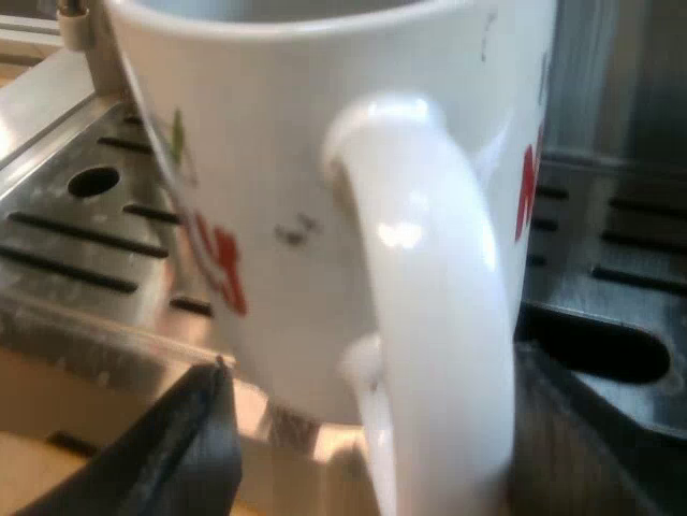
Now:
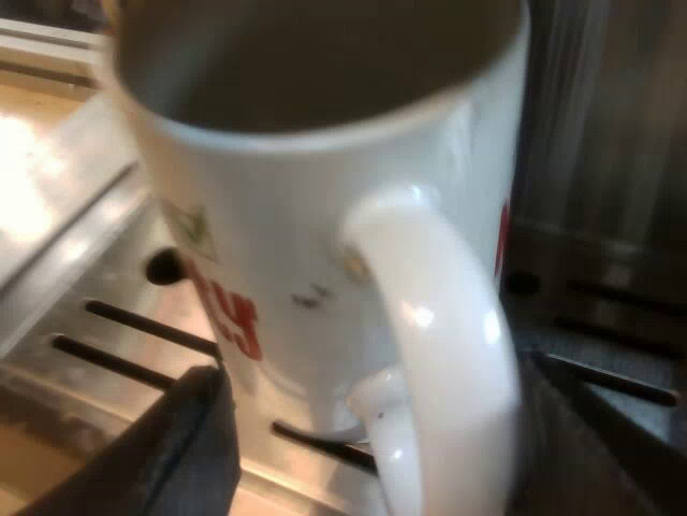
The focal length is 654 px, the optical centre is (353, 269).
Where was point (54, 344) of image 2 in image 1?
out of view
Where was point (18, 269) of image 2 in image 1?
out of view
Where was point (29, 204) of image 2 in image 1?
out of view
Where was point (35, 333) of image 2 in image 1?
out of view
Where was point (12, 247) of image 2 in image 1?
out of view
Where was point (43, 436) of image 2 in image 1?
out of view
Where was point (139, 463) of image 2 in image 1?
on the gripper
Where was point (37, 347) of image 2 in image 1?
out of view
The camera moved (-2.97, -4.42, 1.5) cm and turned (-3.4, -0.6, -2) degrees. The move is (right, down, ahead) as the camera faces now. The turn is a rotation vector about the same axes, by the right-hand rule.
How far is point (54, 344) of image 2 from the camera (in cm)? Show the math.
In image 1: out of view, so can't triangulate
Depth: about 20.8 cm
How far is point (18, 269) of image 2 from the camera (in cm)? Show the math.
In image 1: out of view, so can't triangulate
Depth: about 23.3 cm
